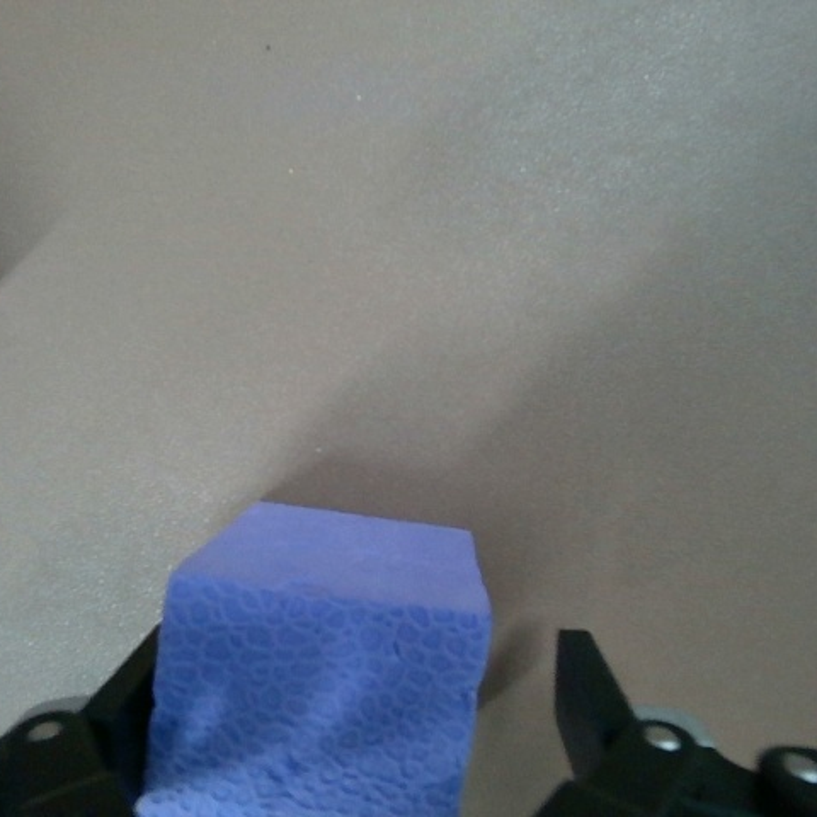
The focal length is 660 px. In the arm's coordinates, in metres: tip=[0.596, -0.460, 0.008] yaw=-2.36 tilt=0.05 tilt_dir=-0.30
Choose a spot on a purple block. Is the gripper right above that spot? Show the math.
Purple block: pixel (325, 634)
Spot straight below the gripper: (374, 665)
Gap right in the picture ~ -0.004 m
Gap up in the picture ~ 0.026 m
Picture right, in the arm's axes = (cos(yaw), sin(yaw)) = (cos(-2.36), sin(-2.36)) = (-0.710, -0.704)
Picture up, in the arm's axes = (-sin(yaw), cos(yaw)) = (0.704, -0.710)
Move = gap right * picture right + gap up * picture up = -0.004 * (-0.710, -0.704) + 0.026 * (0.704, -0.710) = (0.021, -0.016) m
Goal = tip + move = (0.596, -0.460) + (0.021, -0.016) = (0.617, -0.476) m
Length of the move = sqrt(0.021**2 + (-0.016)**2) = 0.026 m
Lined up (within 0.02 m)? 0.026 >= 0.02, so no
